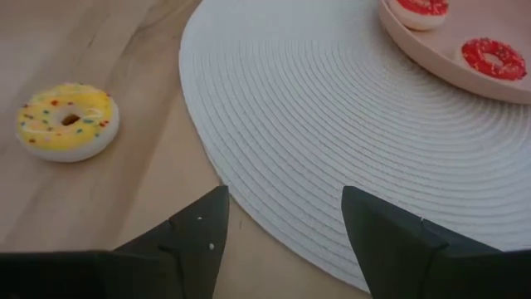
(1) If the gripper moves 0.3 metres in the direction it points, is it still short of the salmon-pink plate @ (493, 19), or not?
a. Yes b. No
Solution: b
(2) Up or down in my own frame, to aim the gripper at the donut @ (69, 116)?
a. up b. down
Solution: a
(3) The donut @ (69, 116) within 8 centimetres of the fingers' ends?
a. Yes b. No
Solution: b
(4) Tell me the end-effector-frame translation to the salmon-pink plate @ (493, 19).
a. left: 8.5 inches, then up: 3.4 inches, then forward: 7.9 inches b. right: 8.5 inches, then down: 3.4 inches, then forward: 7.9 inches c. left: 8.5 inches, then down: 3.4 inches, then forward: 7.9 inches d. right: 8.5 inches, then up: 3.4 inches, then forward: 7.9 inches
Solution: d
